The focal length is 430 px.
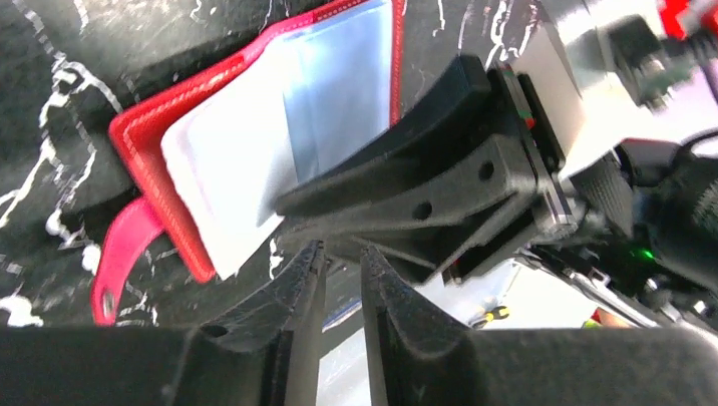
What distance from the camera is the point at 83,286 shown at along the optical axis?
18.9 centimetres

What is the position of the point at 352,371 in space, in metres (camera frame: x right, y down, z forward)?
(-0.008, 0.205, 0.529)

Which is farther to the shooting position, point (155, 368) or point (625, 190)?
point (625, 190)

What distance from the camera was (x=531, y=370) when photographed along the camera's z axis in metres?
0.032

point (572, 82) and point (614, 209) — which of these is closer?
point (572, 82)

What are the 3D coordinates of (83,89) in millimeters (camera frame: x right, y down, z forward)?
(-95, -39, 145)

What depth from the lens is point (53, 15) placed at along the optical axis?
0.128 metres

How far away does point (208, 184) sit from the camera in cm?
18.3

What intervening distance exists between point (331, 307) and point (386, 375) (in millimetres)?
339

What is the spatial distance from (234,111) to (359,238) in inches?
3.26

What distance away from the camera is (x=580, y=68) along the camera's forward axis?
5.32 inches

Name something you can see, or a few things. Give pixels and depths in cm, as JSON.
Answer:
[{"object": "pale credit cards", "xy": [232, 189], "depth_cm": 19.7}]

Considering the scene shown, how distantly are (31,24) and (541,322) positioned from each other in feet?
4.174

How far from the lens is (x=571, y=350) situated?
0.033m

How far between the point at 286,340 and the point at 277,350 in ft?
0.033

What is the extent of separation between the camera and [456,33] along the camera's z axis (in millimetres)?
288

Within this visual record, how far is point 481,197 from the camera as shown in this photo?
0.537ft

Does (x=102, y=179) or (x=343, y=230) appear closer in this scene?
(x=102, y=179)
